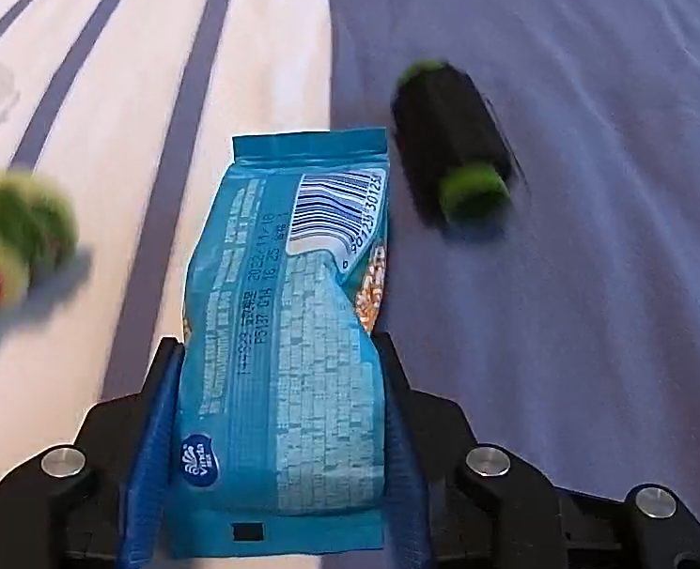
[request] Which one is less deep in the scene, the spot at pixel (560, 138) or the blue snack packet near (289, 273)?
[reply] the blue snack packet near (289, 273)
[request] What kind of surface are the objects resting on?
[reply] Fabric, partly striped and partly plain, like bedding
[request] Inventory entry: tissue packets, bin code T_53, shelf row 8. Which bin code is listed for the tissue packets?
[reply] The bin code listed for the tissue packets is T_53.
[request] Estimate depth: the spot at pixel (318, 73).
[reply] roughly 7.4 inches
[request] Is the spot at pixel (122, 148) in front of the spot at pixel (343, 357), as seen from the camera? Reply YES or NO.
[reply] NO
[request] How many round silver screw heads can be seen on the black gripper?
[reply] There are three round silver screw heads.
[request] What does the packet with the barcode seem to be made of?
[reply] Thin, flexible plastic film
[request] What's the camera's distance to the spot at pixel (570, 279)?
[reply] roughly 5.7 inches
